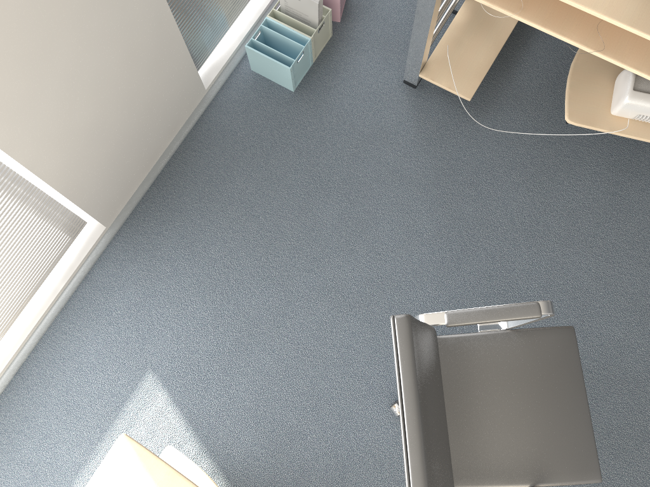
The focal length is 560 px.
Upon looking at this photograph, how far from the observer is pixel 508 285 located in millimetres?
2441

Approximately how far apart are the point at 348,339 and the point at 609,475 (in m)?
1.15

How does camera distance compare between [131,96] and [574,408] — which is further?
[131,96]

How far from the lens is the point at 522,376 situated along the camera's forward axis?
5.94 feet

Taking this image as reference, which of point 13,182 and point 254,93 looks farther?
point 254,93

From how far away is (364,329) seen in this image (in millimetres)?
2409

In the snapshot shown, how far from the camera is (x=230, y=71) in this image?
2760 millimetres

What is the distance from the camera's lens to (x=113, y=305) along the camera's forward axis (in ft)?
8.12

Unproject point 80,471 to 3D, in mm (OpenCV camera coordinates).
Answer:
(-995, 928, 2290)

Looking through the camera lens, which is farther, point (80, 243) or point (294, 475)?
point (80, 243)

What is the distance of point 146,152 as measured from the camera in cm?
251

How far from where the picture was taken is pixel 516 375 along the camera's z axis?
182cm

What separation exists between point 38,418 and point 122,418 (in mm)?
357

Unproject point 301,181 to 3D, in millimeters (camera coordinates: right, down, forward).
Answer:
(-107, -290, 2607)

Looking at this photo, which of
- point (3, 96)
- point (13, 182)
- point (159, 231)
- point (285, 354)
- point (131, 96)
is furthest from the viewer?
point (159, 231)

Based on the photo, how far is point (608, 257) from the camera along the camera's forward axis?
8.07ft

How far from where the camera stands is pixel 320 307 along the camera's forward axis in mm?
2441

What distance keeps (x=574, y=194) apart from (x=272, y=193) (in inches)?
54.0

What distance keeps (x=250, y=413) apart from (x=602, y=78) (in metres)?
2.04

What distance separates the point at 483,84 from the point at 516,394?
156 centimetres

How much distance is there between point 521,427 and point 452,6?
6.27 feet

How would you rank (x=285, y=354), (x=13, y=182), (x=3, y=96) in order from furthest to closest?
(x=285, y=354)
(x=13, y=182)
(x=3, y=96)

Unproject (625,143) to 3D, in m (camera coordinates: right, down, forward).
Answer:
(1.39, -0.46, 2.60)
